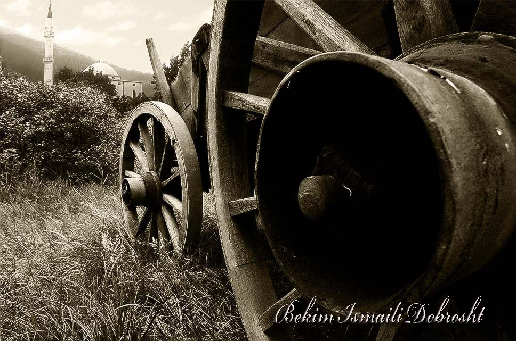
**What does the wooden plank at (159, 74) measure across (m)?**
roughly 0.07 m

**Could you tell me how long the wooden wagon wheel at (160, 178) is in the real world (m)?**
Probably 0.94 m.

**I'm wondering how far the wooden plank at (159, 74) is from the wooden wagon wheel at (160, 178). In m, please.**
I'd say 0.68 m.

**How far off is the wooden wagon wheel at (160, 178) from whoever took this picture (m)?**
It's roughly 3.97 m from the lens.

